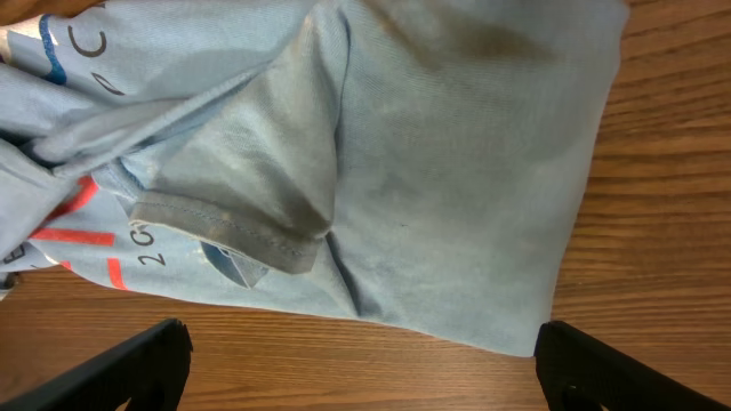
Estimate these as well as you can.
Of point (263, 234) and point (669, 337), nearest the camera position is point (263, 234).
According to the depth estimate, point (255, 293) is 215 mm from the camera.
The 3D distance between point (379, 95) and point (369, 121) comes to 12 mm.
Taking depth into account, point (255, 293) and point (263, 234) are 77 mm apart.
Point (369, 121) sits 156 mm from the camera.
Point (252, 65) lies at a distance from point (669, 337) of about 236 mm.
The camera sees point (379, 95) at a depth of 150 mm.
